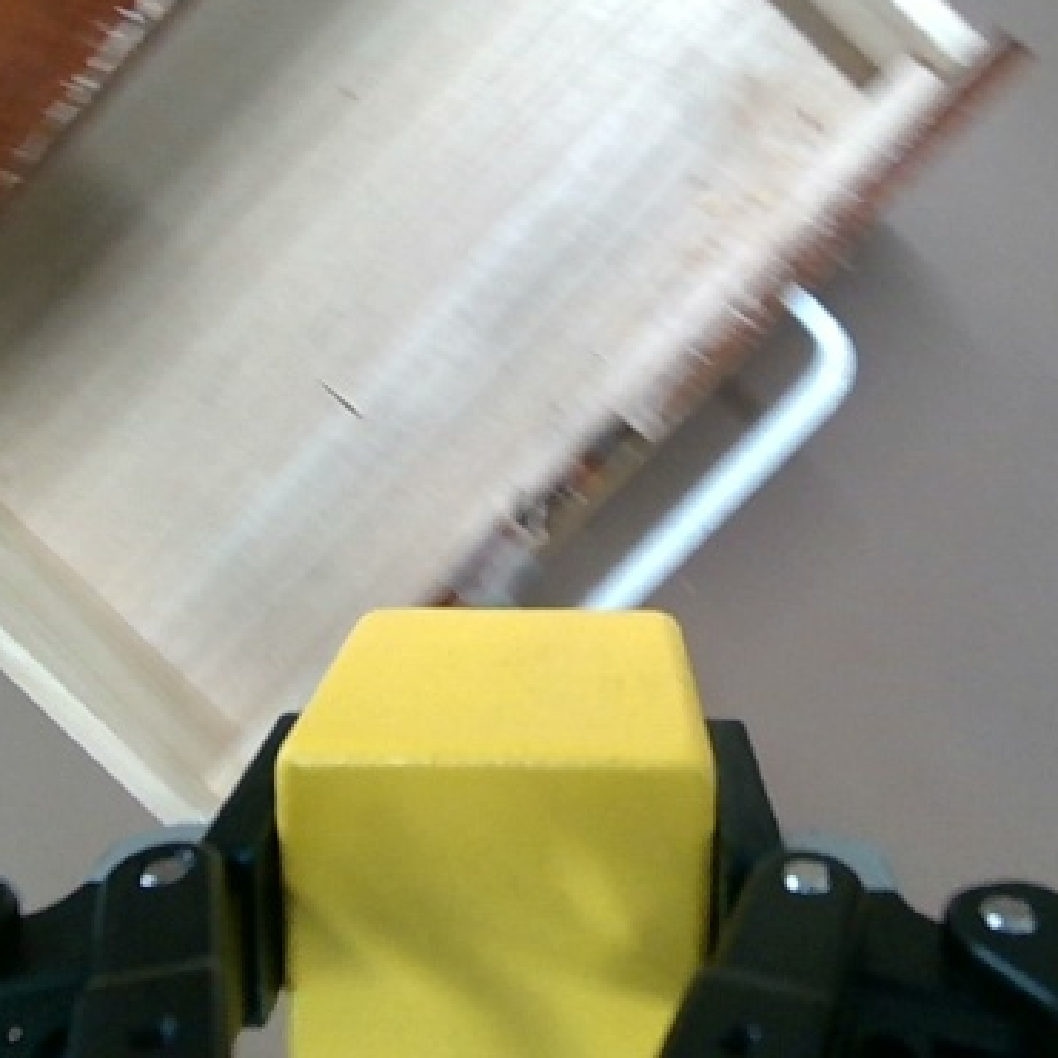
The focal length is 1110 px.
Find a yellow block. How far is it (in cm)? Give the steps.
Location: (500, 802)
Opposite edges: (283, 834), (711, 834)
Apparent size = 711 − 283 = 428 px
True size ≈ 4.7 cm
Depth = focal length × true size / apparent size = 1110 × 4.7 / 428 = 12.2 cm
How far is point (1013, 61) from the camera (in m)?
0.282
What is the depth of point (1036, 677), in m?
0.462
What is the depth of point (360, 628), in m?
0.161
